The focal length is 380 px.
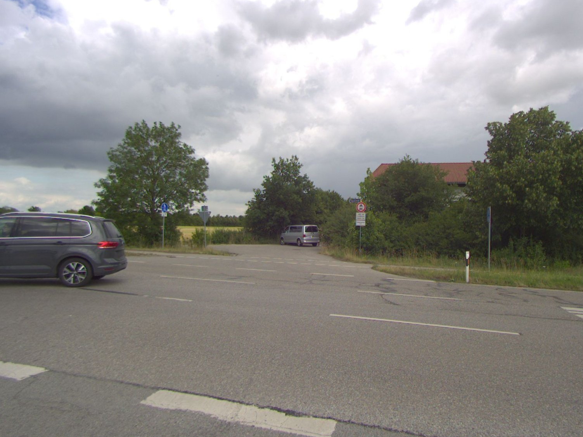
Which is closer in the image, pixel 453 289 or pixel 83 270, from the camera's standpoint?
pixel 83 270

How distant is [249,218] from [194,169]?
45.7ft

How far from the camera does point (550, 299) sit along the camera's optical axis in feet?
28.5

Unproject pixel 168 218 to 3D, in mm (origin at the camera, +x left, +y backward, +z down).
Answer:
(8445, -27197, 8)

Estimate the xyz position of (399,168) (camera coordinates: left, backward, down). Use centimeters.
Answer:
(-808, -2795, -356)

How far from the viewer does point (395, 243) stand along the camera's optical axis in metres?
24.6

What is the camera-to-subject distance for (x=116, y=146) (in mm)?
28367

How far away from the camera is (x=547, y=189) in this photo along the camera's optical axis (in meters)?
19.7

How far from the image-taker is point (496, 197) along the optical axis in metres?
19.9

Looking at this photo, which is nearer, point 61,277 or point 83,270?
point 83,270

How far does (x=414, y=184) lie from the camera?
1115 inches

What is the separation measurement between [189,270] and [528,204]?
15.9m

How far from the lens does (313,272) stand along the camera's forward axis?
519 inches

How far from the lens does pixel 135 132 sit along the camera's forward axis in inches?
1051

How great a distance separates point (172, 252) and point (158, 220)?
7951mm

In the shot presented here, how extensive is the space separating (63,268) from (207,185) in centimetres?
1927

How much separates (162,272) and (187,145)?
1754 cm

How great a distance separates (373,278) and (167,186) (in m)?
18.1

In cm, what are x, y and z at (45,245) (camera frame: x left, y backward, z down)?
(554, -909, 58)

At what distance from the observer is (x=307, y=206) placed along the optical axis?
43.1 m

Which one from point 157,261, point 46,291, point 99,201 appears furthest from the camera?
point 99,201

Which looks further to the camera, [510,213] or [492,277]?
[510,213]

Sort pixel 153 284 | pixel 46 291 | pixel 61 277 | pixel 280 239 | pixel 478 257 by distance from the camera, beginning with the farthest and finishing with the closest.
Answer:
pixel 280 239 → pixel 478 257 → pixel 61 277 → pixel 153 284 → pixel 46 291
